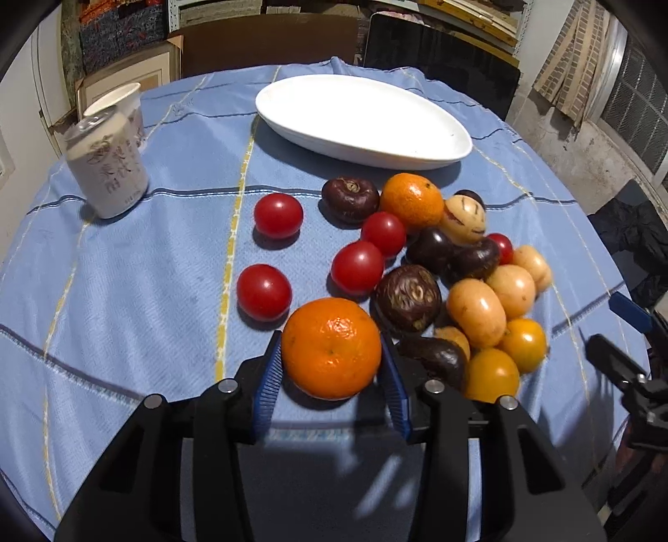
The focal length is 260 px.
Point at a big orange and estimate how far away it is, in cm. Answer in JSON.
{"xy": [330, 341], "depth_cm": 9.6}
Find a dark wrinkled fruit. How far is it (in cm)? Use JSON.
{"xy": [351, 200], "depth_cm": 16.9}
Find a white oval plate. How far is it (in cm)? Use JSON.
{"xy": [344, 117], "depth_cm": 27.7}
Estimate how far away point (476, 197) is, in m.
0.189
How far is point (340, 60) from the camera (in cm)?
43.3
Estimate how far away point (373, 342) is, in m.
0.102
